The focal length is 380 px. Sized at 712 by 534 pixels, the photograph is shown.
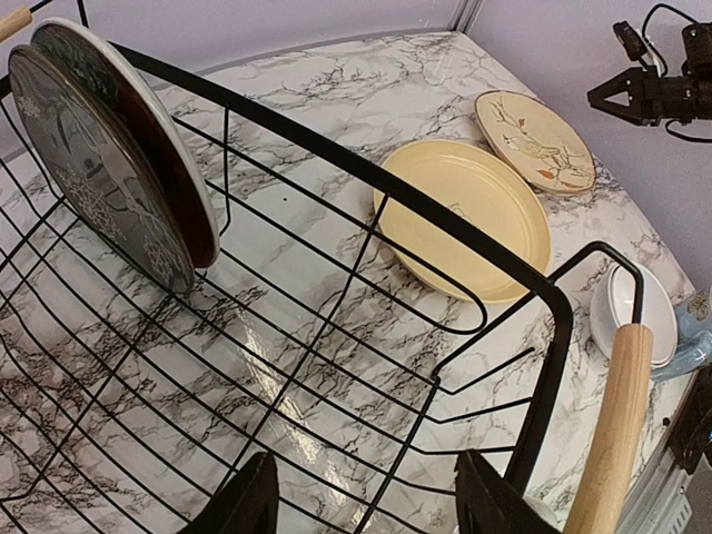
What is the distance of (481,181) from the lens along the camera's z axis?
0.414 meters

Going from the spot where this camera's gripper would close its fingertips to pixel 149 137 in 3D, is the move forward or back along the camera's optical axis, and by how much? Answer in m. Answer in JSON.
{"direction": "forward", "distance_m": 0.057}

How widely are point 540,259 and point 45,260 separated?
49.9 centimetres

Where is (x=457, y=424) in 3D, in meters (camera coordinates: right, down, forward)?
(0.079, 0.125, 0.292)

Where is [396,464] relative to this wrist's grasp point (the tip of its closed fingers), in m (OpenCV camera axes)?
(0.024, 0.086, 0.158)

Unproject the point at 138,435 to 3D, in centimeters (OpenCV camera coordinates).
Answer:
(-17.4, 12.4, 23.7)

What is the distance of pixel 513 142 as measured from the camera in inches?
18.02

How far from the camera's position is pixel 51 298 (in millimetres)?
262

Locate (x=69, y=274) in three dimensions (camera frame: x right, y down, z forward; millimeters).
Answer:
(-273, -1, 276)

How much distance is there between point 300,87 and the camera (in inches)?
17.25

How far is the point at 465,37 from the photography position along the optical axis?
60.9 cm

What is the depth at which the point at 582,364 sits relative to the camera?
341mm

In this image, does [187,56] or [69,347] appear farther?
[187,56]

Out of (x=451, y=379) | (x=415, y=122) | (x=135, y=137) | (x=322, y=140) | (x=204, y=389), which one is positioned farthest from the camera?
(x=415, y=122)

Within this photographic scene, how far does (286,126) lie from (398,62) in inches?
15.99

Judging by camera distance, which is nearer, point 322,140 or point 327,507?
point 322,140

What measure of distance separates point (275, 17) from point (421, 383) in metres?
0.505

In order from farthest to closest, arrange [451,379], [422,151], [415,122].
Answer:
[415,122] > [422,151] > [451,379]

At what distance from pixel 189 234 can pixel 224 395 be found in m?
0.132

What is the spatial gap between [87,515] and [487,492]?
0.308m

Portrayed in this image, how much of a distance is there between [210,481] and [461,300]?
26.6cm

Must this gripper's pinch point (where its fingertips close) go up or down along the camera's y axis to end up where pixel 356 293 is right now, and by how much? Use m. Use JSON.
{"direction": "up", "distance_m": 0.037}

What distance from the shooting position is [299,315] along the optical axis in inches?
12.13

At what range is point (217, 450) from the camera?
24.8cm

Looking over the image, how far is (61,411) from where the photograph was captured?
8.60 inches

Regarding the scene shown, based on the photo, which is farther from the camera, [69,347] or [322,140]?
[69,347]

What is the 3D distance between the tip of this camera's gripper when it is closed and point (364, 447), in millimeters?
195
